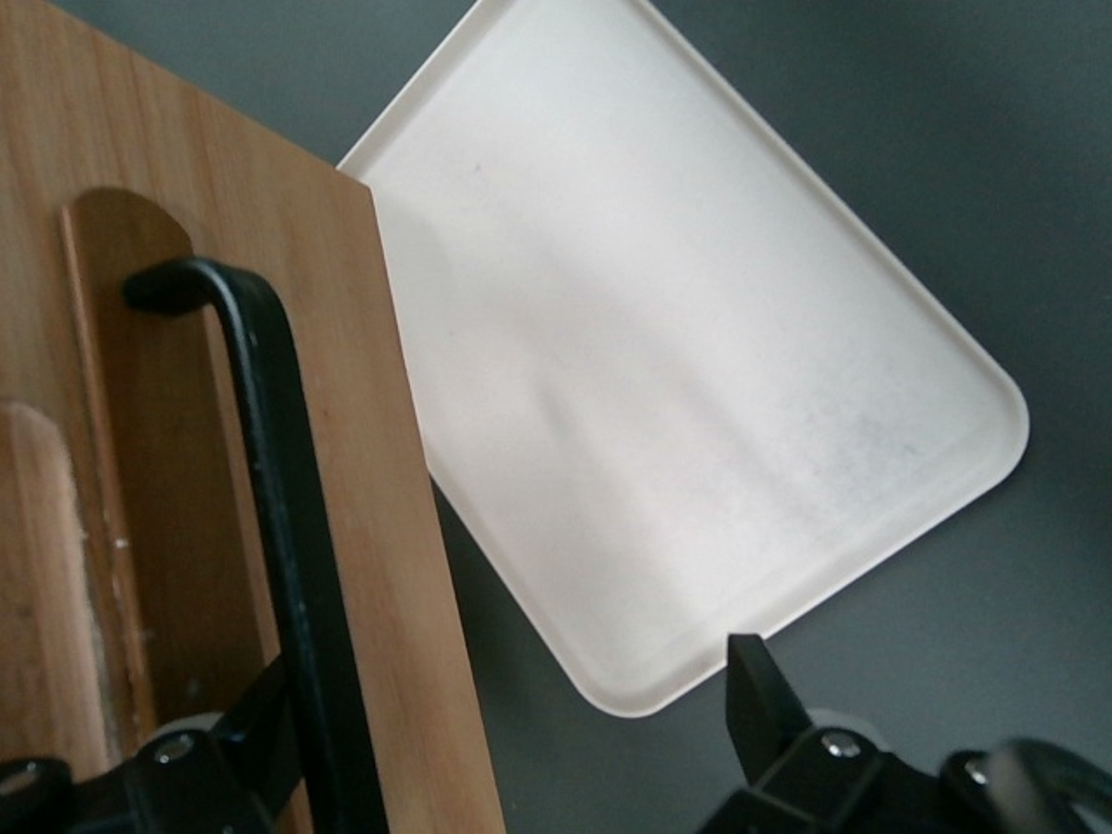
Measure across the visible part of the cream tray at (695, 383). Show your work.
True size ~ 38.8 cm
Edge pixels: (452, 33), (834, 593)
Apparent size = sqrt((834 - 452)**2 + (593 - 33)**2) = 678 px
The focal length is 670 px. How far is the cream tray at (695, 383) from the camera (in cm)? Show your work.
Depth = focal length * true size / apparent size = 670 * 38.8 / 678 = 38.3 cm
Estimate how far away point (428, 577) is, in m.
0.210
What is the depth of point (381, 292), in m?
0.231
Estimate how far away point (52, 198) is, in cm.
13.8
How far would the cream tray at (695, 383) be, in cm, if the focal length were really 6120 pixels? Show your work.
Depth = focal length * true size / apparent size = 6120 * 38.8 / 678 = 350.2 cm
